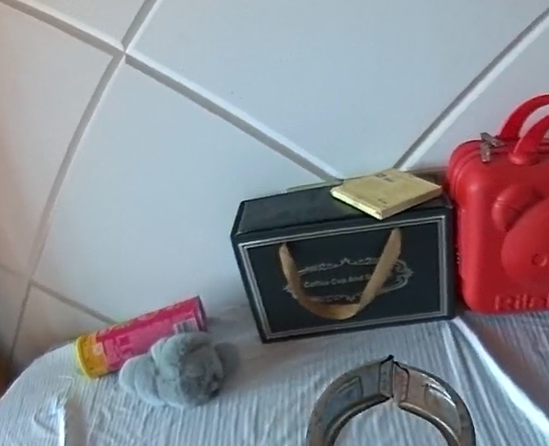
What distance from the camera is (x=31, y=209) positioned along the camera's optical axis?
775 millimetres

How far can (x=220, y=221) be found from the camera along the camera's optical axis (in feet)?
2.551

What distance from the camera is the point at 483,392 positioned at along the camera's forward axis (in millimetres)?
544

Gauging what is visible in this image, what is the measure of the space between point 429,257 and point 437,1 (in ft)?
1.148

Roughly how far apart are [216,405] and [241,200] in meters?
0.298

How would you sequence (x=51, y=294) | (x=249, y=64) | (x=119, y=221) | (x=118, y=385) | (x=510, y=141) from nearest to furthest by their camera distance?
(x=510, y=141)
(x=249, y=64)
(x=118, y=385)
(x=119, y=221)
(x=51, y=294)

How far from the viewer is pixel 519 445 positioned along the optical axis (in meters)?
0.462

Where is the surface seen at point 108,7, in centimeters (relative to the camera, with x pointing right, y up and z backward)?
(-23.9, 30.8, -63.5)

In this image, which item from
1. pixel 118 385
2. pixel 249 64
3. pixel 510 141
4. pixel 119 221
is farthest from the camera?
pixel 119 221

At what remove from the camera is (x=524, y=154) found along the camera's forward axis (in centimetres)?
55.4

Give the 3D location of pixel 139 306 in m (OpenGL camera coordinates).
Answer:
(-0.237, -0.132, -0.854)

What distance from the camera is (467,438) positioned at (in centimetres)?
11.2

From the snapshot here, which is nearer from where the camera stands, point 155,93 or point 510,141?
point 510,141

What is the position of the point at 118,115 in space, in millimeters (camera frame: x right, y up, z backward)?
(-229, 165, -707)

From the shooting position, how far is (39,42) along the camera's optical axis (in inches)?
25.76

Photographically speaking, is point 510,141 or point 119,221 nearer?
point 510,141

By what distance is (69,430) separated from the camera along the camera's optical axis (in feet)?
2.150

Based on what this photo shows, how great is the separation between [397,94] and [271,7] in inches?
8.23

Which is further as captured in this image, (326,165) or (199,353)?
(326,165)

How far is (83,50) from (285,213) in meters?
0.382

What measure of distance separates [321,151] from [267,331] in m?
0.265

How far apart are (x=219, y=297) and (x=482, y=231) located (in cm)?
44.5

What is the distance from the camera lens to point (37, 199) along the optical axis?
0.767 m
